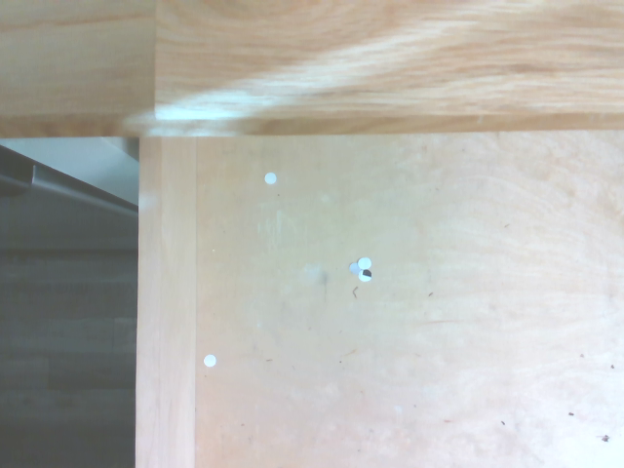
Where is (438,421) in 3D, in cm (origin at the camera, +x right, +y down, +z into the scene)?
(7.9, 11.7, 37.3)

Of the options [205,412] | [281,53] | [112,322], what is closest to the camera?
[281,53]

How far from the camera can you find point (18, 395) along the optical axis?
1.281m

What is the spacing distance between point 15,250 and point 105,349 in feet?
0.968

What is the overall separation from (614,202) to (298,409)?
0.789 ft

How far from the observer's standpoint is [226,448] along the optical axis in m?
0.372

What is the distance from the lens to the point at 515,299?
0.378m

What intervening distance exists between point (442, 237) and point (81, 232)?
3.583 ft

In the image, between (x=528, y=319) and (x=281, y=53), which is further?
(x=528, y=319)

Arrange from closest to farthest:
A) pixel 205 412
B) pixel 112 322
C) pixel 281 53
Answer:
pixel 281 53 → pixel 205 412 → pixel 112 322

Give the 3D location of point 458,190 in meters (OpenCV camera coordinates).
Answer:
(0.095, -0.029, 0.383)

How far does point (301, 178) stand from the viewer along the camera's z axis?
385 mm

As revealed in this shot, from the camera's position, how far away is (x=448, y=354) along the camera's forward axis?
0.376 meters

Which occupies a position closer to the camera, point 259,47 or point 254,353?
point 259,47

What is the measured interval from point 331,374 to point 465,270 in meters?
0.108

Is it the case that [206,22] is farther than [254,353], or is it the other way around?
[254,353]

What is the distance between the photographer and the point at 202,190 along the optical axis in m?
0.383

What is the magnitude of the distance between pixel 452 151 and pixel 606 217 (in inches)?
4.18

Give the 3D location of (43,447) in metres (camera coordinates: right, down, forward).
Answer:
(-0.573, 0.453, 1.275)

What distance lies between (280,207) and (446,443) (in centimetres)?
18.2

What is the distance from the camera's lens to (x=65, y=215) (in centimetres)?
129.9

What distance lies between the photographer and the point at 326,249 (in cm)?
38.1

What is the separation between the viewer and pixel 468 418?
373mm
